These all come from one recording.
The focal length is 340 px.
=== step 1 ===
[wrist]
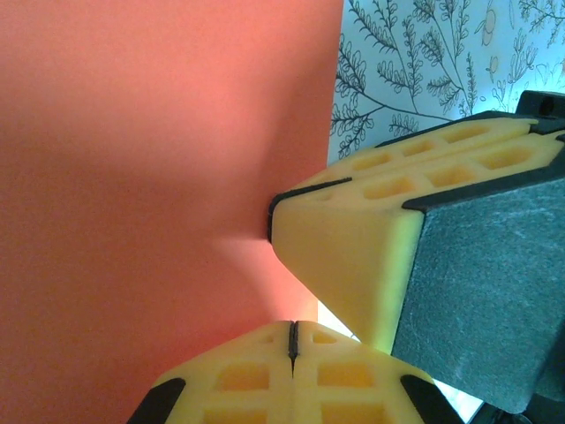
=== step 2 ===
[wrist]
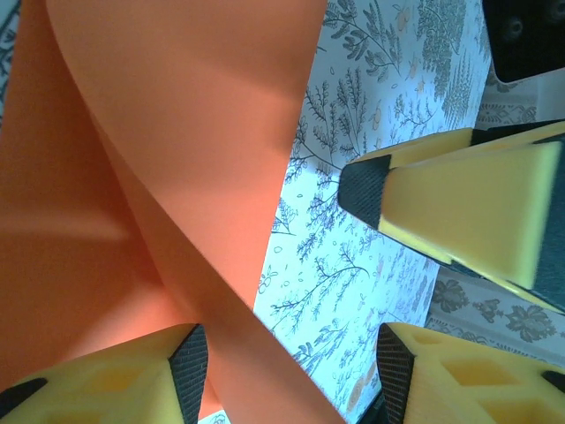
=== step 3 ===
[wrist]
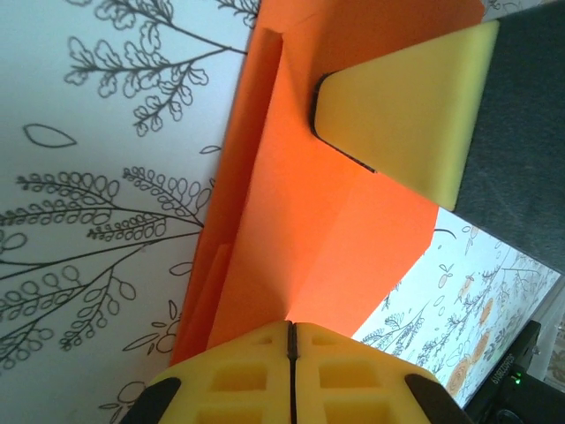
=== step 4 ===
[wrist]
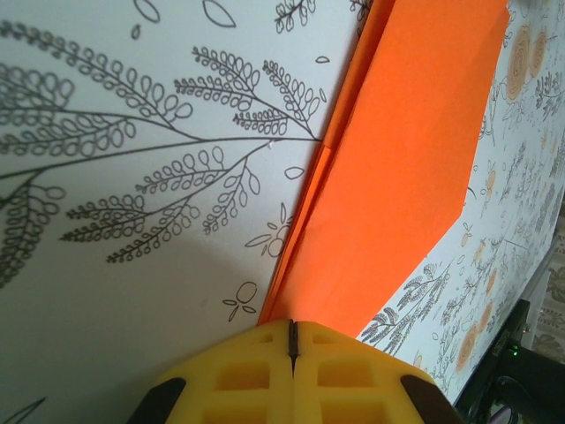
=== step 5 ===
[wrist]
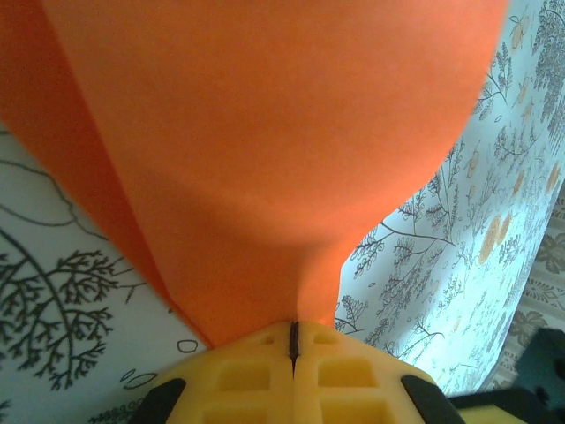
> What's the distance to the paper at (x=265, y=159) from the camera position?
It's 7.0cm away.
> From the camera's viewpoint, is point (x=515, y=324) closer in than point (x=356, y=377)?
no
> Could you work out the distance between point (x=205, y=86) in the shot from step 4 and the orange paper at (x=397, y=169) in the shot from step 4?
Looks like 7.4cm.
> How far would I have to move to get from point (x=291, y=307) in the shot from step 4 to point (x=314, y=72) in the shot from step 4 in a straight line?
About 6.0cm apart.
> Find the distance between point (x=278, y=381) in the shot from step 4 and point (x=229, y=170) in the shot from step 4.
Roughly 4.1cm in a straight line.
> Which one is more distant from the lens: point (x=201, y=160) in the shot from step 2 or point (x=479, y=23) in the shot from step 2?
Point (x=479, y=23) in the shot from step 2 is deeper.
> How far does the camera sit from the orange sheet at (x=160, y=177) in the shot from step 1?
Roughly 7.1cm.
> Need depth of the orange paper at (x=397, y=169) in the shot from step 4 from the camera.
That's 11.5cm.
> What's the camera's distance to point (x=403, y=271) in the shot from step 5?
14.5cm or so.
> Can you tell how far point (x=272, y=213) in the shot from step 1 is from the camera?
Roughly 9.0cm.
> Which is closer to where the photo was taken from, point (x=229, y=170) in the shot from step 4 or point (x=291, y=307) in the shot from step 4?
Closer: point (x=229, y=170) in the shot from step 4
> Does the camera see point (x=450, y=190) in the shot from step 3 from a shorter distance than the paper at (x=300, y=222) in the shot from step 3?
yes
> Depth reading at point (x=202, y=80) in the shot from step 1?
Looks like 7.2cm.
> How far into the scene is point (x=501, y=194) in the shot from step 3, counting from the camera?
The camera is 6.6cm from point (x=501, y=194) in the shot from step 3.
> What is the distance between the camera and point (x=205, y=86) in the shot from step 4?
6.2cm or so.
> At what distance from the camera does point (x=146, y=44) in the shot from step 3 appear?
Somewhere near 6.1cm.
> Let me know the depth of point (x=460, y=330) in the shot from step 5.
Looks like 27.0cm.
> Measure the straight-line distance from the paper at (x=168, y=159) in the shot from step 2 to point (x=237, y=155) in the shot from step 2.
Around 2.9cm, point to point.
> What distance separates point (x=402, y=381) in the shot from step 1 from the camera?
It's roughly 6.1cm from the lens.
